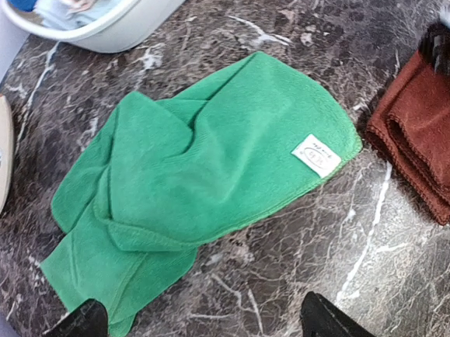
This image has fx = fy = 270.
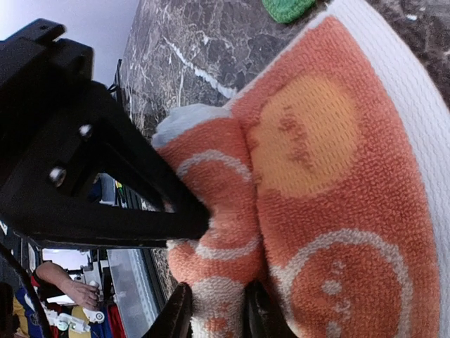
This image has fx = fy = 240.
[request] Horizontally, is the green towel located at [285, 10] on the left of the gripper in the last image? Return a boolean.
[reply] false
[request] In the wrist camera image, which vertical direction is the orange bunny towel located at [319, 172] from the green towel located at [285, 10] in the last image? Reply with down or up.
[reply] down
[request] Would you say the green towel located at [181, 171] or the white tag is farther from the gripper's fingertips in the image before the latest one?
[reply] the white tag
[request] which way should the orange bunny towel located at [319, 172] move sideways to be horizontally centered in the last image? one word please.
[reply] left
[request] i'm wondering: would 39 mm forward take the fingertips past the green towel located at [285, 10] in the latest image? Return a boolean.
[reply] false
